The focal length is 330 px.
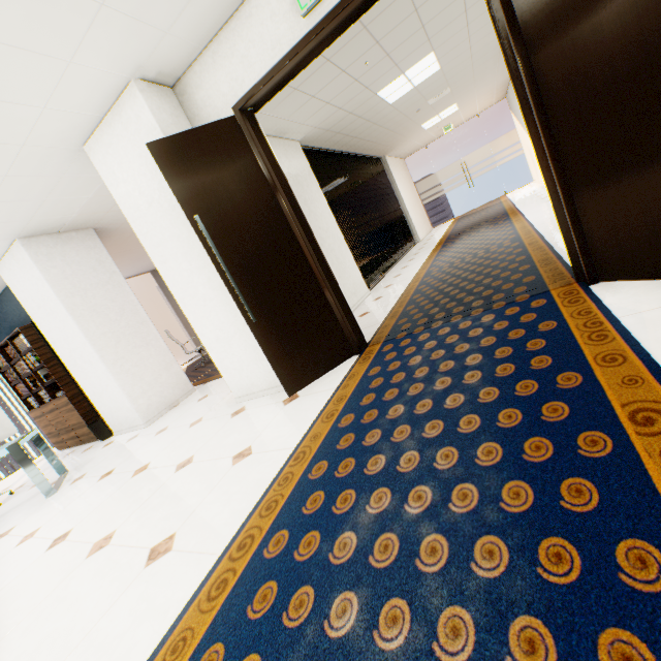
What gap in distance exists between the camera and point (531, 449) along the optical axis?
130 cm

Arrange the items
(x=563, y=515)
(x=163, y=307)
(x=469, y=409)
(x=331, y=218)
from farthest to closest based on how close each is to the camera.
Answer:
(x=163, y=307) → (x=331, y=218) → (x=469, y=409) → (x=563, y=515)

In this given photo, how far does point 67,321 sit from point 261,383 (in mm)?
3169

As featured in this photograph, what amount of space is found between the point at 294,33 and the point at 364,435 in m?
2.94

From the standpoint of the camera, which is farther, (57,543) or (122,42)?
(57,543)

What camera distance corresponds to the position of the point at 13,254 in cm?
446

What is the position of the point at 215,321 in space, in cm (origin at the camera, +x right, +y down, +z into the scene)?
(-121, -9, 346)

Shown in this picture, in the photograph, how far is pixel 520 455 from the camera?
4.25 feet

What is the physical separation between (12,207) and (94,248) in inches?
57.0

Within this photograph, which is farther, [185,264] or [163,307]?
[163,307]

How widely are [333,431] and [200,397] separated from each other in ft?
11.5

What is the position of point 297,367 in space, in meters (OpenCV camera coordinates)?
(-0.31, 0.35, 3.17)

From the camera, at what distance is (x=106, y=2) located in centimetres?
205

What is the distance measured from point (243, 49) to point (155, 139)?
3.42ft

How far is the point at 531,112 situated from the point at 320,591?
9.52 ft

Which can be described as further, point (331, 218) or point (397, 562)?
point (331, 218)

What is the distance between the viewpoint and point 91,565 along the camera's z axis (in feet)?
6.77

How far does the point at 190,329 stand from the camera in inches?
418

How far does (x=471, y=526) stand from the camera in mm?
1126

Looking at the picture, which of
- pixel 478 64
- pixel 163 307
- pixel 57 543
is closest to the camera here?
pixel 57 543

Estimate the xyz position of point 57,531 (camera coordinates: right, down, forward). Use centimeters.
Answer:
(-234, 172, 283)

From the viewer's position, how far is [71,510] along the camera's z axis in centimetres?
313

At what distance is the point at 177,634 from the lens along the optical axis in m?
1.28
